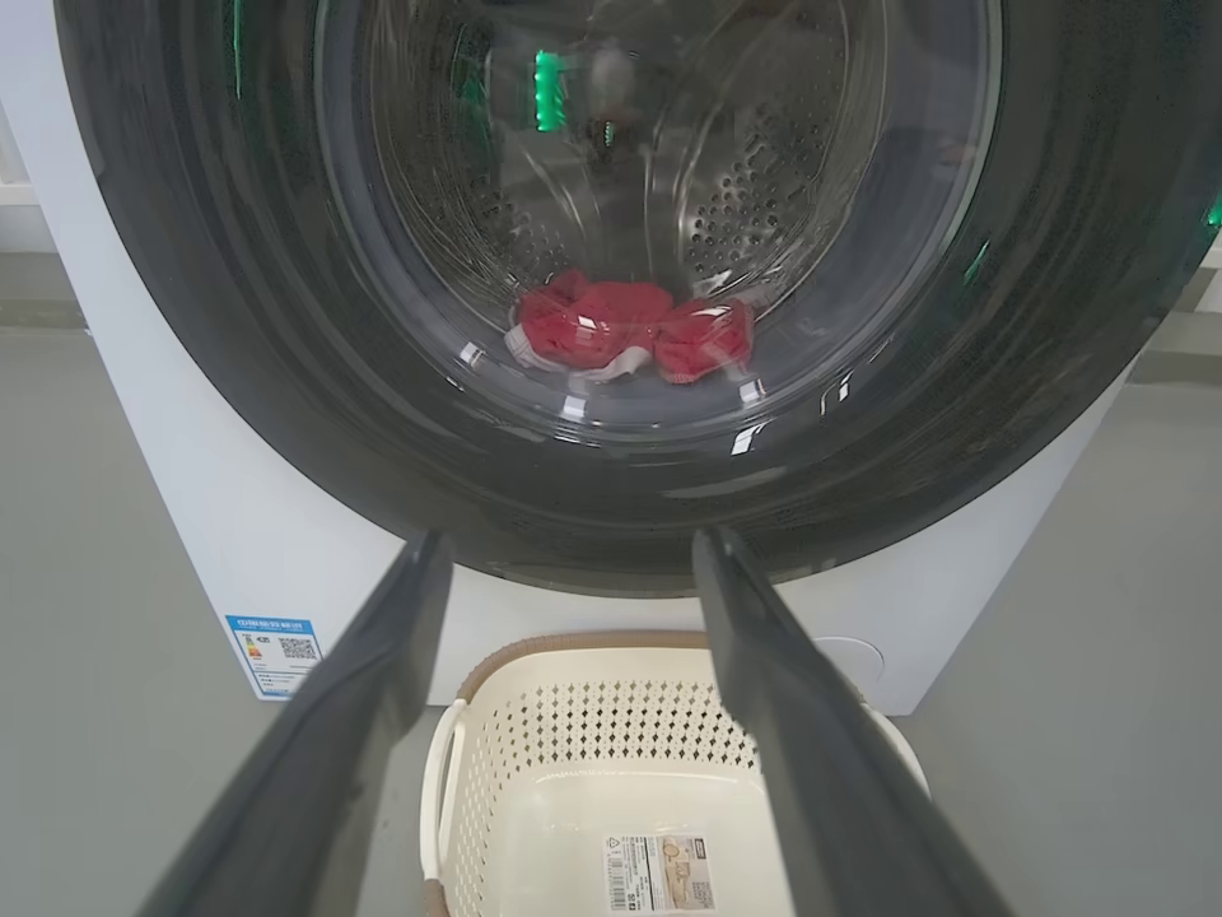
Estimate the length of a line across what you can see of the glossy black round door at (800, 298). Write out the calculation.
Actual size ≈ 47.7 cm
Edge pixels: (153, 298), (1179, 298)
Size in the image = 1179 - 153 = 1026 px
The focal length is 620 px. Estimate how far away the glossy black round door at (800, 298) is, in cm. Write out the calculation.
Depth = focal length × actual size / size in the image = 620 × 47.7 / 1026 = 28.8 cm
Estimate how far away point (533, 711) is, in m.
0.513
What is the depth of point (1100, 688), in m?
0.633
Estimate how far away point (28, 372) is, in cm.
108.8
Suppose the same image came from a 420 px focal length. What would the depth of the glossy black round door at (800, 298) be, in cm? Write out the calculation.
Depth = focal length × actual size / size in the image = 420 × 47.7 / 1026 = 19.5 cm
